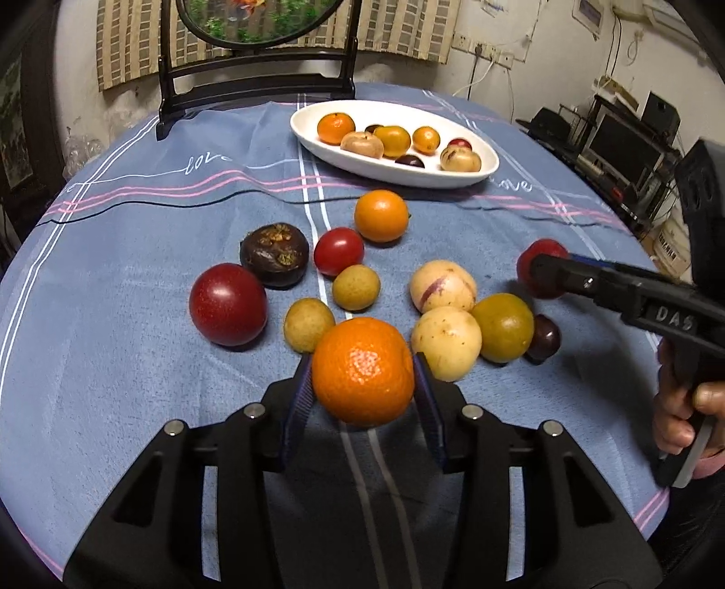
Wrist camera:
Input: How much farther from the camera is the spot at (465,273) than the spot at (501,503)? (in inches) Just the number.
Output: 4.6
Input: Judge whether the spot at (479,418) lies more than 6 inches away from the camera. Answer yes or no.
Output: no
Input: Of the spot at (234,190) and the spot at (578,192), which is a longer way from the camera?
Output: spot at (578,192)
Input: The spot at (591,228) and the spot at (449,299): which of them is farther from the lens?
Output: spot at (591,228)
Input: How far is the spot at (591,228) to the spot at (479,418)? (in inches) Just the number.
Output: 14.2
